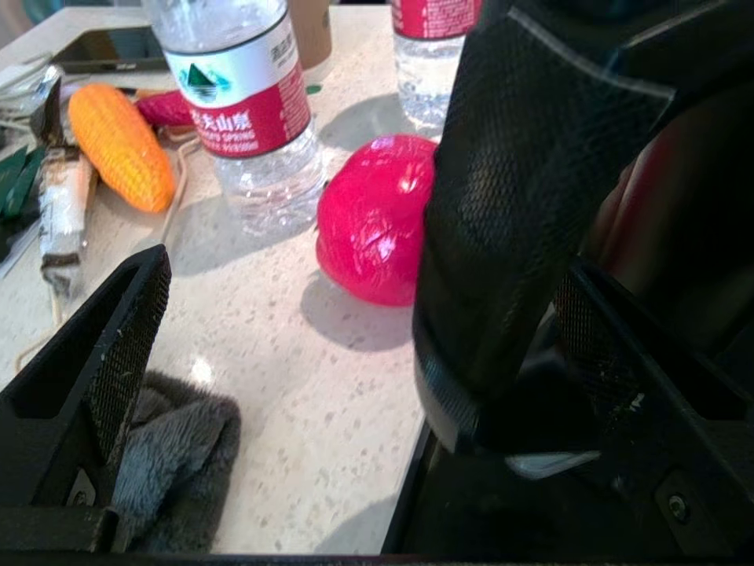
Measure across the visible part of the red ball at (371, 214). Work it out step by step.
True span ≈ 7.6 cm
Opposite edges: (358, 299), (384, 136)
Span in the image = sqrt((384 - 358)^2 + (299 - 136)^2) = 165 px
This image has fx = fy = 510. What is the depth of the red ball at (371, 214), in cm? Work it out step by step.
Depth = focal length * true span / span in the image = 510 * 7.6 / 165 = 23.5 cm
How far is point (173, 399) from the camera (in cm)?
23.7
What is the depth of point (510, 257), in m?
0.083
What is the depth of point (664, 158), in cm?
10.2
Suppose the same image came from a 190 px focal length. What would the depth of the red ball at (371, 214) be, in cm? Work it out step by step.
Depth = focal length * true span / span in the image = 190 * 7.6 / 165 = 8.8 cm
